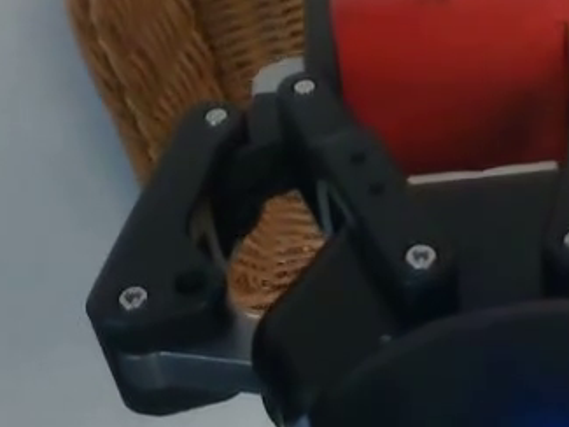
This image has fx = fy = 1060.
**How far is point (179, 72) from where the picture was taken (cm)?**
~40.5 centimeters

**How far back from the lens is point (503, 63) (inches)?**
~7.4 inches

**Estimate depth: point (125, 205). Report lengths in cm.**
~48.8 centimeters

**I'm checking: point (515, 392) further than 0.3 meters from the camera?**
nope

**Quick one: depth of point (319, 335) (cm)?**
~13.8 centimeters

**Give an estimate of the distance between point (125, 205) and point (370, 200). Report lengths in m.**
~0.351 meters

